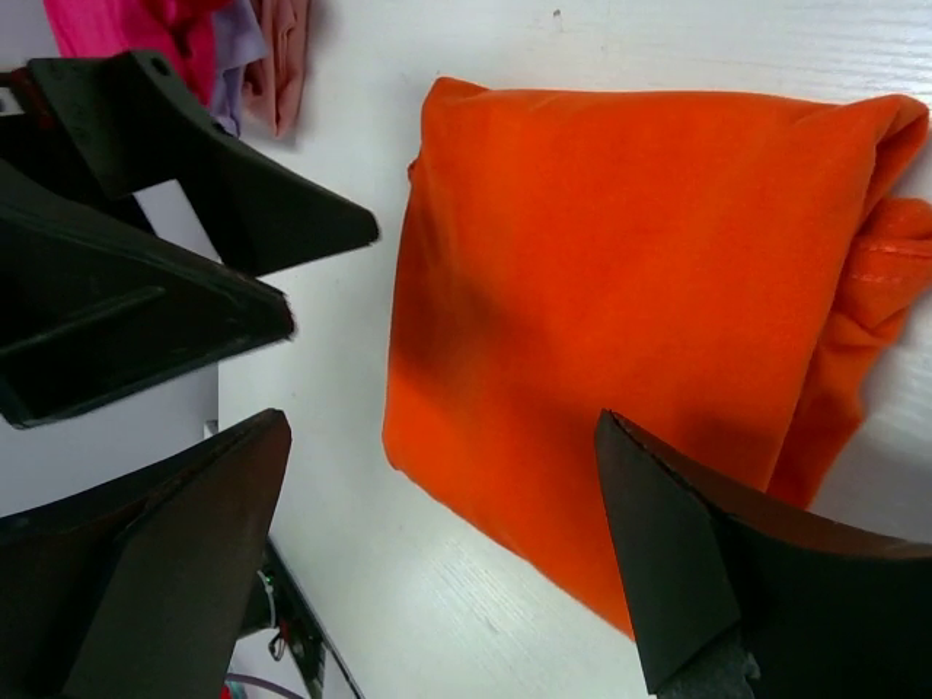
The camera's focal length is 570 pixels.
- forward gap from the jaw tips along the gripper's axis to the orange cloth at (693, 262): 5.3 centimeters
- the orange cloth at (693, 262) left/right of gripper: right
